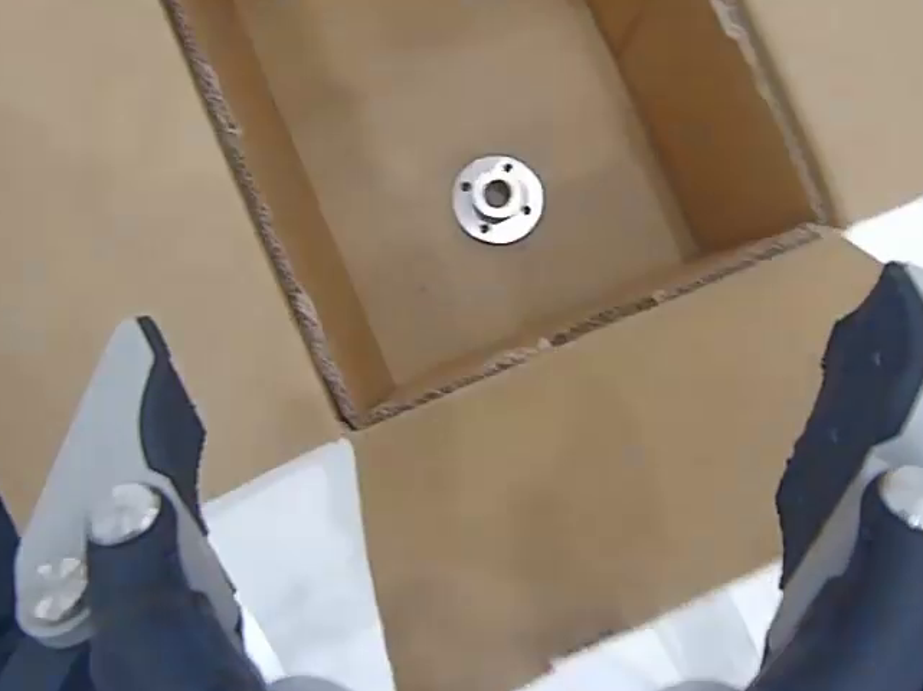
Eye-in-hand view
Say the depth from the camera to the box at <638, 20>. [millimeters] Roughly 404 mm
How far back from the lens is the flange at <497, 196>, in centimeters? Roughly 43.8 cm
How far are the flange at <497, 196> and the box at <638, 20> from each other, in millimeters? Roughly 137 mm
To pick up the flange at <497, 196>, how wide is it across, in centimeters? Roughly 5.8 cm
